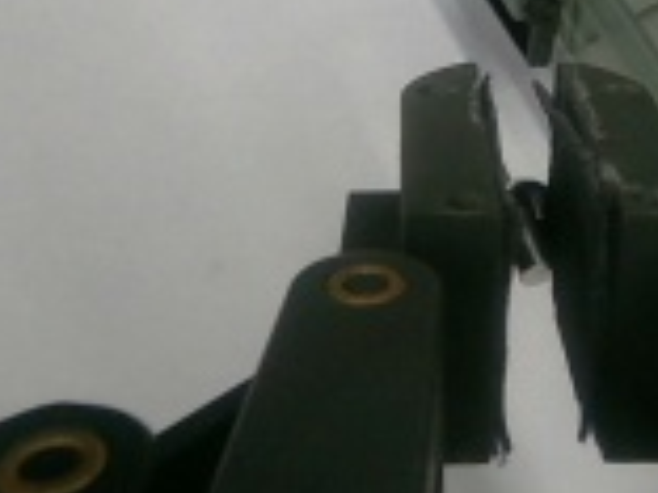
Q: Of the surface at (x=373, y=280) and the latch at (x=516, y=2), which lies nearer to the camera?
A: The surface at (x=373, y=280).
Q: Tell me the distance between the camera and the surface at (x=622, y=86). Use mm.
A: Approx. 96 mm.
Q: Which is the more distant of the surface at (x=132, y=65) and the surface at (x=411, y=402)?
A: The surface at (x=132, y=65).
Q: Guess how far the surface at (x=221, y=254) is from the lens. Use mm.
A: Approx. 186 mm.
Q: At what distance from the camera does the surface at (x=272, y=132) appear? Use mm.
A: Approx. 190 mm.
Q: Calculate the distance from the surface at (x=411, y=402) to the latch at (x=516, y=2). Use mm.
A: Approx. 114 mm.
Q: Distance of the surface at (x=347, y=347) from the lens? Use mm.
A: Approx. 68 mm.
Q: Tell me how far it is between the surface at (x=622, y=86) and the surface at (x=221, y=254). Use mm.
A: Approx. 106 mm.
